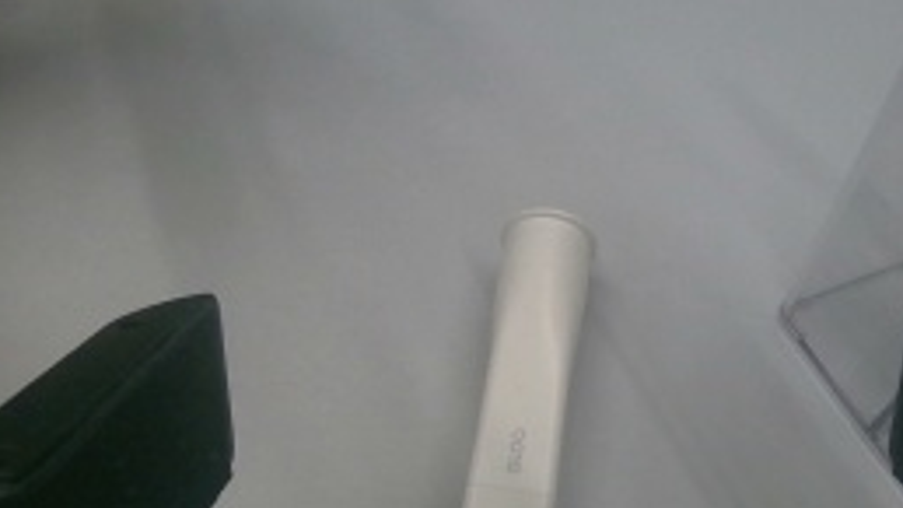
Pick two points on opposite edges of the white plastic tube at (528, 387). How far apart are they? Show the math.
Real size: about 1.8 cm
Edge pixels: (489, 382), (565, 393)
Apparent size = sqrt((565 - 489)^2 + (393 - 382)^2) = 77 px
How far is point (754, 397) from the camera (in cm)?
19.9
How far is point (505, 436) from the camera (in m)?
0.170
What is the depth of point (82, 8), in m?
0.304
